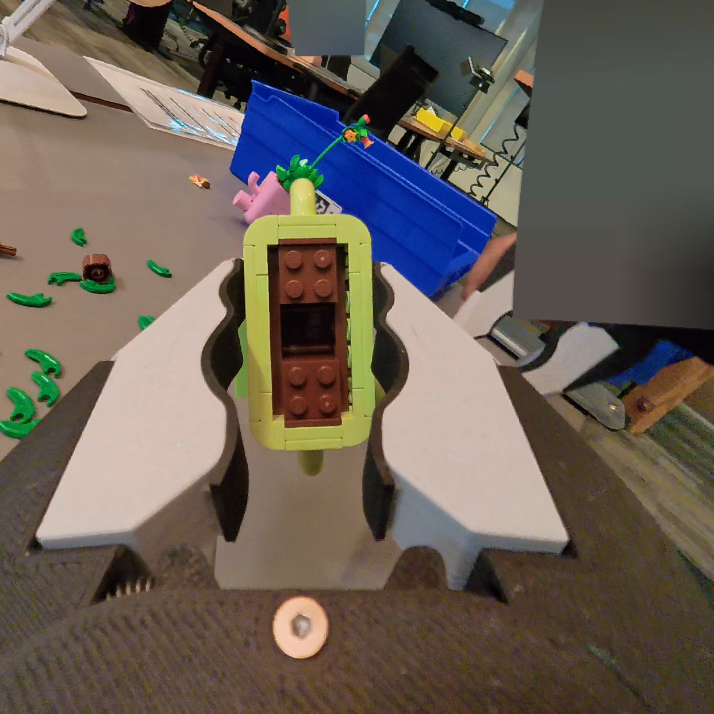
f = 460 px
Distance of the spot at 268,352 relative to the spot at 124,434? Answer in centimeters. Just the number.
5.6

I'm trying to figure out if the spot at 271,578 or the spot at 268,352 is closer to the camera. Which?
spot at 268,352

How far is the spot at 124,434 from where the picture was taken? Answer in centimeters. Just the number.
7.5

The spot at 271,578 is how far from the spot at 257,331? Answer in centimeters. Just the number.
11.5

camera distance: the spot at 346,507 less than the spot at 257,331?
no

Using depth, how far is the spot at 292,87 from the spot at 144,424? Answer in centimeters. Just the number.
275.6

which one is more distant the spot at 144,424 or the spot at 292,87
spot at 292,87

